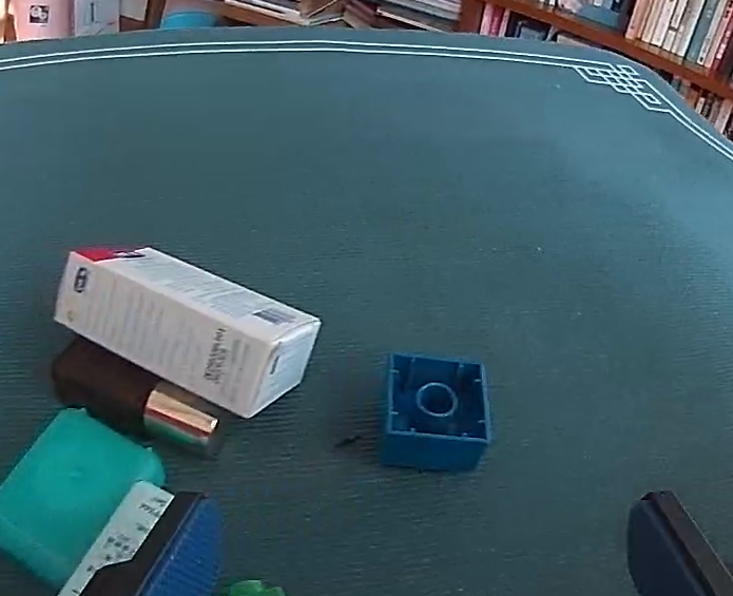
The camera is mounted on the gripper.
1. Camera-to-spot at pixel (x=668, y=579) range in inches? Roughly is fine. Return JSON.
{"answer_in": 3}
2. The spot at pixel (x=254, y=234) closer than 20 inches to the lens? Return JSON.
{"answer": true}
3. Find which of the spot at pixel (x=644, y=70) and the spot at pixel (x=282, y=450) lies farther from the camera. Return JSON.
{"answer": "spot at pixel (x=644, y=70)"}
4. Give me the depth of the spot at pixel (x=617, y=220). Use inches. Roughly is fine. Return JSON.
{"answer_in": 13}
